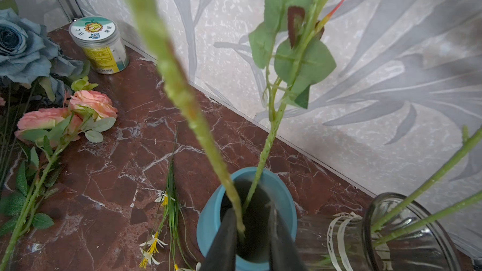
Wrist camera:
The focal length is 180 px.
- What is the distance between the camera and the blue vase in centimeters?
- 17.2cm.
- The gripper needs to line up with the blue vase; what side-to-side move does that take in centimeters?
- Right by 1.7cm.
